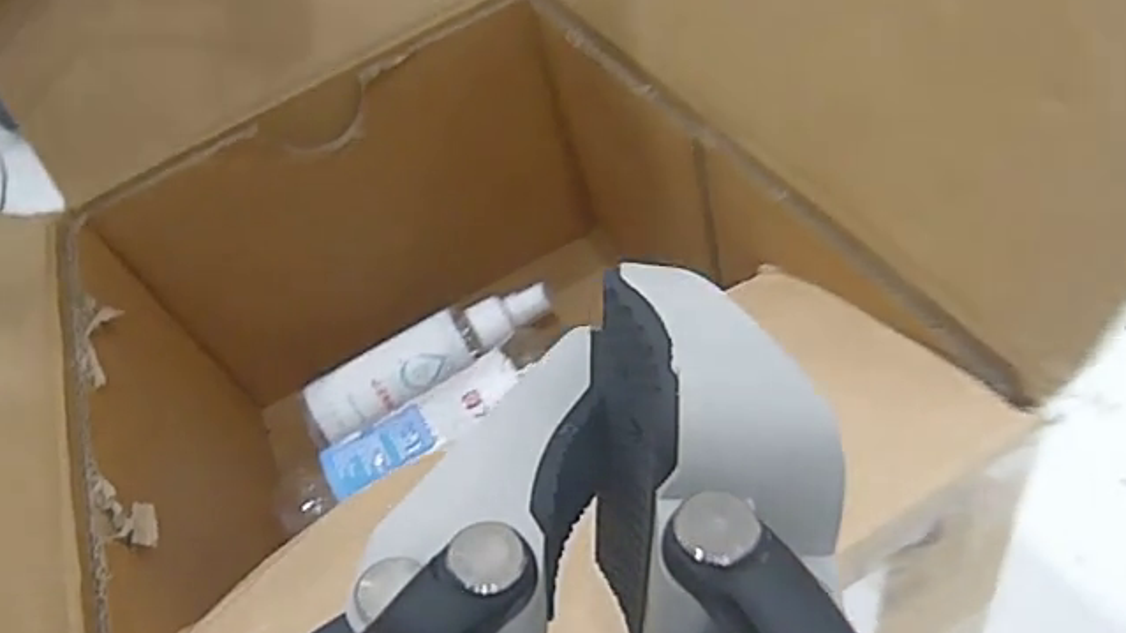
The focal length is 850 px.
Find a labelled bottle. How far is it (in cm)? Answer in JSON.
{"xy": [422, 357], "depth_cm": 42.6}
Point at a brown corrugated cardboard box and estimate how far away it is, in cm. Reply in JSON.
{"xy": [922, 27], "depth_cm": 21.9}
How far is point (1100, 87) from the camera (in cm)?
18.4
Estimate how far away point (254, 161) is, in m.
0.384
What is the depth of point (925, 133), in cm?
22.2
